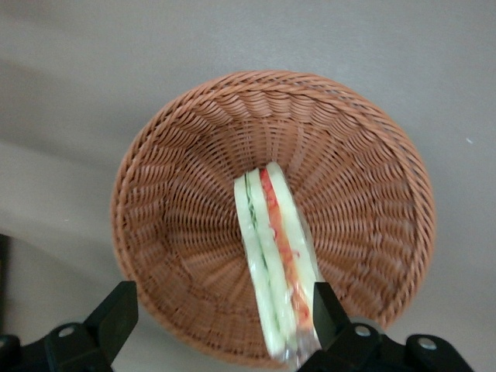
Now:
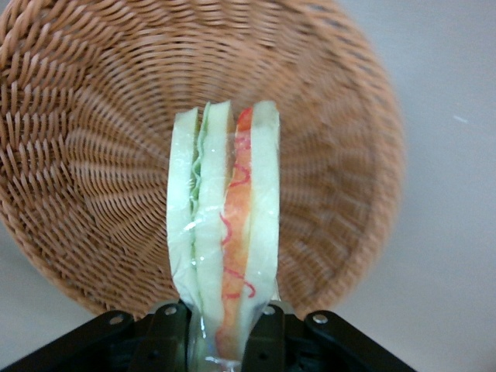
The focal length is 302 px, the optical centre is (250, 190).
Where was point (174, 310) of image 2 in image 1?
on the gripper
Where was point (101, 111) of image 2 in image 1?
[190, 191]
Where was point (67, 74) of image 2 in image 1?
[166, 171]
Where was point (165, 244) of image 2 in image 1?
[250, 284]
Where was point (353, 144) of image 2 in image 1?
[386, 179]
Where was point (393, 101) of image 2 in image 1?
[410, 145]
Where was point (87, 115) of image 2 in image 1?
[181, 196]
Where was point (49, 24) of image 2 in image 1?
[159, 143]
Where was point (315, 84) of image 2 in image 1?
[347, 141]
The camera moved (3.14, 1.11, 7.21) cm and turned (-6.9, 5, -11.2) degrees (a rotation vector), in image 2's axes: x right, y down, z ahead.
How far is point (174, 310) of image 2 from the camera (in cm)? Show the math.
Same point in image 1: it moves with the camera, so can't triangulate
Depth ≈ 11.8 cm
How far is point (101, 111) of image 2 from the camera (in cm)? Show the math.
Same point in image 1: (190, 191)
Lens distortion: small
With the camera's turn undone = (190, 191) rotated by (6.9, -5, 11.2) degrees = (166, 140)
Shift in x = 166 - 101 = 65 px
Pixels from centre = 166 - 250 = -84 px
Depth = (focal length · move right - pixels from centre · move ahead) / shift = (302 · 3.14 - (-84) · 7.21) / 65 = (948.28 - (-605.64)) / 65 = 1553.92 / 65 = 23.9 cm
